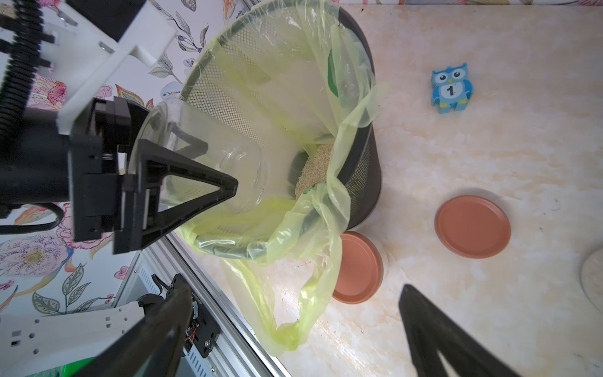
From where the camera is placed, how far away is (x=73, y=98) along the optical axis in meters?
0.12

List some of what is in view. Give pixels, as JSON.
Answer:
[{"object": "squat clear jar", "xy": [202, 156]}, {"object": "round black mesh bin", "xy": [361, 183]}]

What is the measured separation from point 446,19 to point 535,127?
232 millimetres

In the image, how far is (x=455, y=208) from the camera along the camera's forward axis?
12.07 inches

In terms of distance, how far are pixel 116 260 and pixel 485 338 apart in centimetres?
87.9

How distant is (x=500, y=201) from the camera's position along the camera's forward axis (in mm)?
300

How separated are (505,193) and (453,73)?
7.58 inches

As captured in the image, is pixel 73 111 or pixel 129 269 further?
pixel 129 269

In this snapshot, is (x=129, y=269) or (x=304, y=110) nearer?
(x=304, y=110)

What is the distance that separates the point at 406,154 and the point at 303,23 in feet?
0.89

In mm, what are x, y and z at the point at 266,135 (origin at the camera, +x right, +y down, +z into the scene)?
(-46, -70, 345)

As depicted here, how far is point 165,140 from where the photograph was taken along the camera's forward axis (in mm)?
146

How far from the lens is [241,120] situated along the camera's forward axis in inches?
12.03

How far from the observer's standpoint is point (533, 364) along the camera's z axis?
25.5cm

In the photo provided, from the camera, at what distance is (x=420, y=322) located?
8.1 centimetres

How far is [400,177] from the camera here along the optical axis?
1.205 feet

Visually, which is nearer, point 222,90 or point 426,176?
point 222,90

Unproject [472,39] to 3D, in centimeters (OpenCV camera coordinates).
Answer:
(30.4, -22.5, 35.8)
